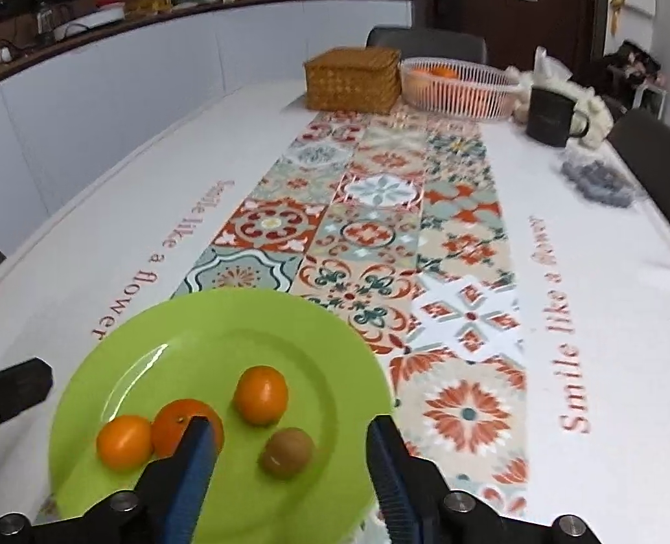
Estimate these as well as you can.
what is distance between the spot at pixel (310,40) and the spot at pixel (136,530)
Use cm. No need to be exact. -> 187 cm
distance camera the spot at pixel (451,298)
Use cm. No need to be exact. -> 32 cm
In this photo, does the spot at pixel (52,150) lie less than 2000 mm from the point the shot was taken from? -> yep
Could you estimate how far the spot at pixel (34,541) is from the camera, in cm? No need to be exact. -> 5 cm
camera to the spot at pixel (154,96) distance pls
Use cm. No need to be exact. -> 129 cm
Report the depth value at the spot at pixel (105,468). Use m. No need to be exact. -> 0.19 m
